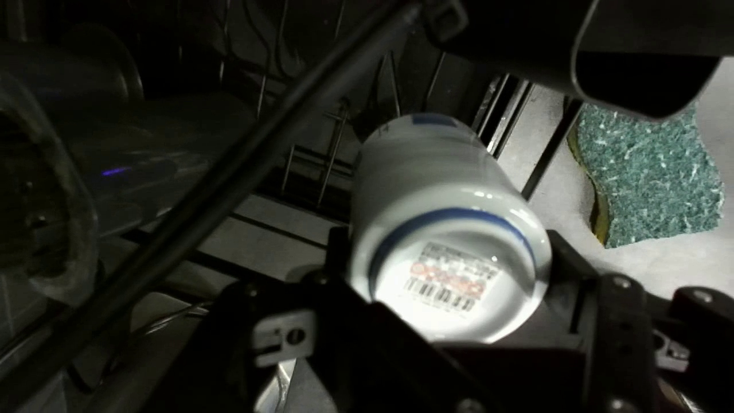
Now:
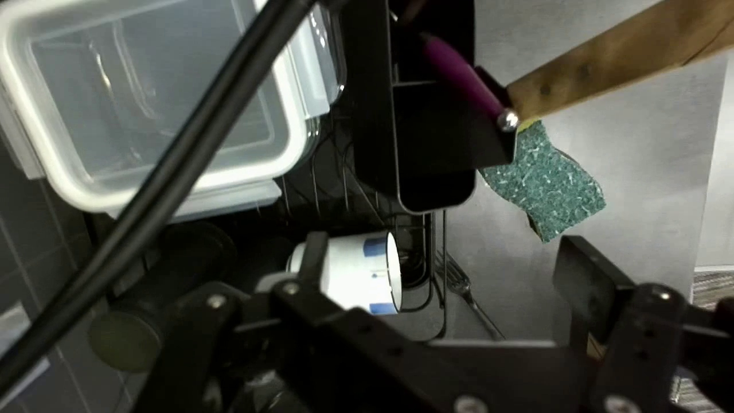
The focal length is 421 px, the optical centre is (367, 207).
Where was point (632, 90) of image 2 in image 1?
out of view
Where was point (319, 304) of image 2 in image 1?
on the gripper
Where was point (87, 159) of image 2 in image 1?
out of view
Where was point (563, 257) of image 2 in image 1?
on the gripper
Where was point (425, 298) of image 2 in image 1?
hidden
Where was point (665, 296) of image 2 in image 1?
on the gripper
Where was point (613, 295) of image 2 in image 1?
on the gripper
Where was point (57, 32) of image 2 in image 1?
out of view
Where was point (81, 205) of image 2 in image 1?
out of view
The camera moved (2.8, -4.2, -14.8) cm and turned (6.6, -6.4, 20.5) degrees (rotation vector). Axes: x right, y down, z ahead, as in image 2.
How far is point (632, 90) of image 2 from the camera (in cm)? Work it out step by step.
Match in image 1: out of view, so can't triangulate
Depth ≈ 38.8 cm
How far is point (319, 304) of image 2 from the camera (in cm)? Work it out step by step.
Match in image 1: it moves with the camera, so can't triangulate
Depth ≈ 10.7 cm
